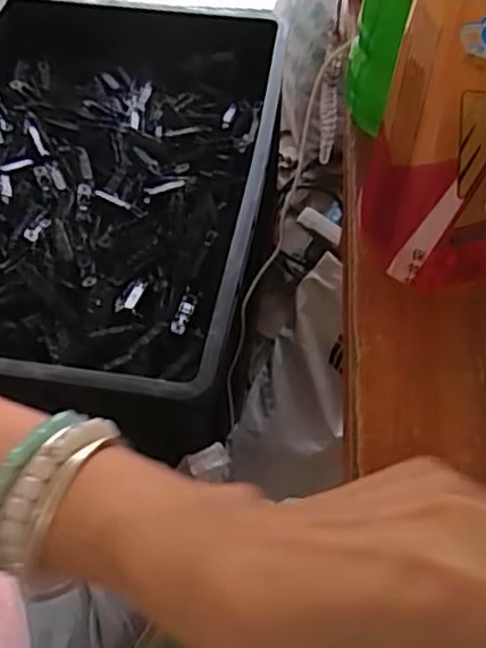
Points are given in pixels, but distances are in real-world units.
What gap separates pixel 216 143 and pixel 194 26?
0.185 m

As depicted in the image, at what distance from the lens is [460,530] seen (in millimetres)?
166

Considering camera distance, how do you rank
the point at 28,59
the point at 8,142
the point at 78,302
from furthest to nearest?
the point at 28,59 → the point at 8,142 → the point at 78,302

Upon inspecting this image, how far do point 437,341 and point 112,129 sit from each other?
2.178ft

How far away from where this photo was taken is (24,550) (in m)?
0.225

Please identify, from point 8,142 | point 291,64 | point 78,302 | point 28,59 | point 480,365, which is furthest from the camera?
point 291,64

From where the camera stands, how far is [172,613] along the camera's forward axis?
0.195 metres

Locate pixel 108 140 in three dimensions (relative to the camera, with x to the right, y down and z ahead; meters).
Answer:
(-0.165, -0.226, 0.852)

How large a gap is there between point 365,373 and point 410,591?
0.458 feet

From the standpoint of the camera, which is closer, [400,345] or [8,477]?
[8,477]

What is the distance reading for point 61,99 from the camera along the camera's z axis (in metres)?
0.917

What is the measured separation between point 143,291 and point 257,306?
357 millimetres

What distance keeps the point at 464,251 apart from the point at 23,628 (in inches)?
10.79

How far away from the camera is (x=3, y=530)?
222 millimetres

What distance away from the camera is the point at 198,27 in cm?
92.9

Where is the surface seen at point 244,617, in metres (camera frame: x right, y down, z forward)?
(0.001, 0.075, 0.175)

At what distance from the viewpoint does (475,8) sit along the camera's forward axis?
0.210m

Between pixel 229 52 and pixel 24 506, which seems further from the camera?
pixel 229 52

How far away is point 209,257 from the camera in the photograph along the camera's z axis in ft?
2.510

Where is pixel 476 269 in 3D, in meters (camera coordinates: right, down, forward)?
(0.105, -0.025, 0.309)

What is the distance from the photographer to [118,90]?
92.3 centimetres

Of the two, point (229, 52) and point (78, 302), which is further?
point (229, 52)

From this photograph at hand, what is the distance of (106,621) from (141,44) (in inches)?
32.52
